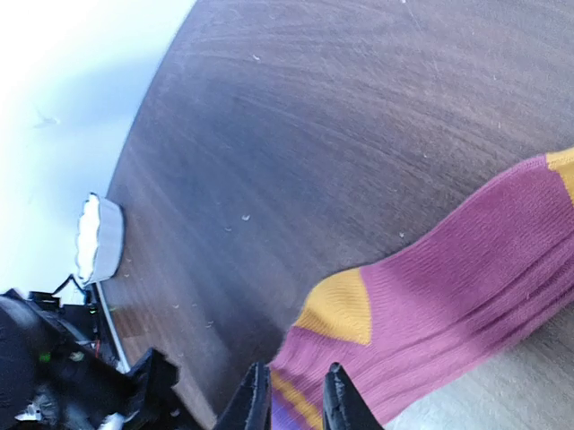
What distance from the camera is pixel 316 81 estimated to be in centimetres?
20.8

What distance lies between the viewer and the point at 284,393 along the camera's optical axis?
170 millimetres

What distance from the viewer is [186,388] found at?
249mm

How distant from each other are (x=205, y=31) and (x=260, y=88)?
19.2 cm

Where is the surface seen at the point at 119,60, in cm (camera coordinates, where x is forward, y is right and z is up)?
(43.0, -30.2, 26.9)

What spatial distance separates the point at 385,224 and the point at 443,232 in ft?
0.109

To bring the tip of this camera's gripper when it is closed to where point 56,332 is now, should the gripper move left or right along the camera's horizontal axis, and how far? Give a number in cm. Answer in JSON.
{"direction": "left", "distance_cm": 14.9}

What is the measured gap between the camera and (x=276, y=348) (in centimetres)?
19.1

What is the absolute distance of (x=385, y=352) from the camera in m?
0.143

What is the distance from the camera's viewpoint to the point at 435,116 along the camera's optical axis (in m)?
0.149

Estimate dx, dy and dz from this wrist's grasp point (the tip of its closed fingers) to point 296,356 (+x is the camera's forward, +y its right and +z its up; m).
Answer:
(0.080, 0.001, -0.033)

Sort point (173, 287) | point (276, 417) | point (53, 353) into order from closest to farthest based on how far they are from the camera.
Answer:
point (53, 353) → point (276, 417) → point (173, 287)

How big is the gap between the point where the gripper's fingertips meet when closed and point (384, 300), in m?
0.073

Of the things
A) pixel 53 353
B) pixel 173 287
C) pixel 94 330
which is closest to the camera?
pixel 53 353

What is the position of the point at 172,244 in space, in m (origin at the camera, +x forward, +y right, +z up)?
(0.294, -0.121, -0.032)

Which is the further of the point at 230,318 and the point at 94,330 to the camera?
the point at 94,330

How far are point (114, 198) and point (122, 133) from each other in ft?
0.464

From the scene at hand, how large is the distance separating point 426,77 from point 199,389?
0.992 feet

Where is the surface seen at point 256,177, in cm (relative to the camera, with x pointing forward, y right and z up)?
(22.9, -2.6, 2.7)

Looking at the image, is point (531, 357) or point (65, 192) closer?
point (531, 357)

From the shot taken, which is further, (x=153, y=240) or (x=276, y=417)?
(x=153, y=240)

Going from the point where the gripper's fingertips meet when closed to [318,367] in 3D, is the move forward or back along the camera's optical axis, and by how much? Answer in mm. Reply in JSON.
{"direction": "forward", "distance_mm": 71}

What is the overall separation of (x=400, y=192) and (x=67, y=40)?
55.1cm

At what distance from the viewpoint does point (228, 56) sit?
0.294 meters

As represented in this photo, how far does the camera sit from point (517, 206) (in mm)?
114

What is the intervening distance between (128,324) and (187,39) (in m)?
0.413

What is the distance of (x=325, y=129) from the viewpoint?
0.196m
